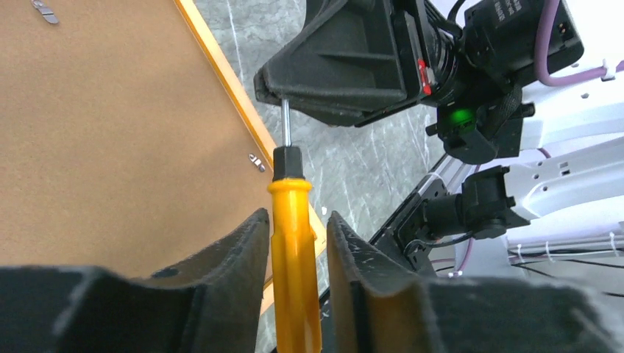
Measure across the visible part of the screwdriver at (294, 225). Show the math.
Physical size ≈ 1.5 cm
Opposite edges: (274, 227), (310, 225)
Size in the image = sqrt((310 - 274)^2 + (227 - 225)^2) = 36 px
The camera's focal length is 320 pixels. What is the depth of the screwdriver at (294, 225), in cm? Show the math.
Distance = focal length * physical size / size in the image = 320 * 1.5 / 36 = 13.3 cm
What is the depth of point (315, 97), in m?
0.15
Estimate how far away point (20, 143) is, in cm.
21.0
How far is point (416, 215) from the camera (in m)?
0.50
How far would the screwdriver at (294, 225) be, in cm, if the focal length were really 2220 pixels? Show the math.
Distance = focal length * physical size / size in the image = 2220 * 1.5 / 36 = 92.5 cm
